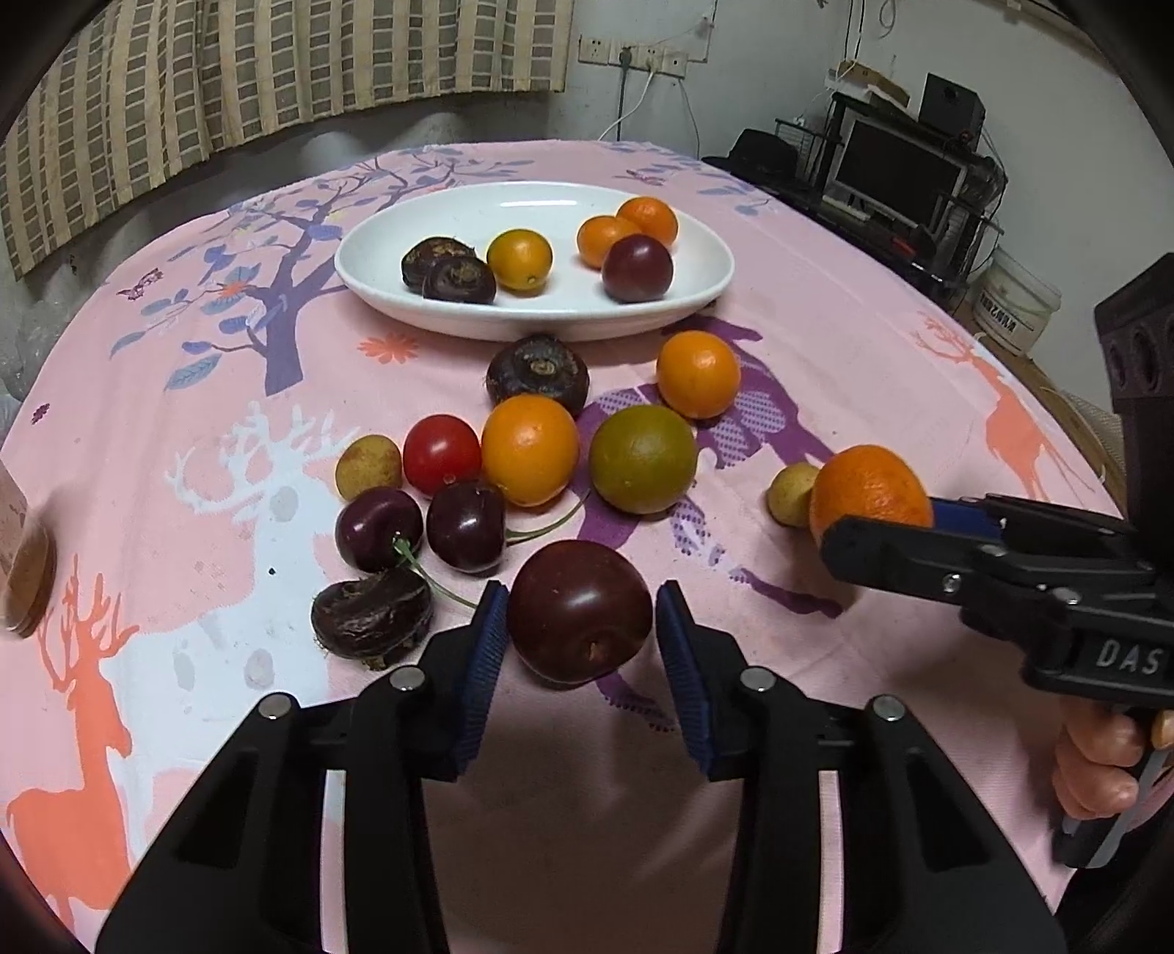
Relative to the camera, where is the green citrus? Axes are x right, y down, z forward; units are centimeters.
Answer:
2.0, -0.8, 14.5
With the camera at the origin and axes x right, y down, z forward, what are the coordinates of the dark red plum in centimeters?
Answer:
0.0, 3.4, 10.5
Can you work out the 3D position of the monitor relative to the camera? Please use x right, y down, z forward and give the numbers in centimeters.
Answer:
99.6, -94.9, 87.8
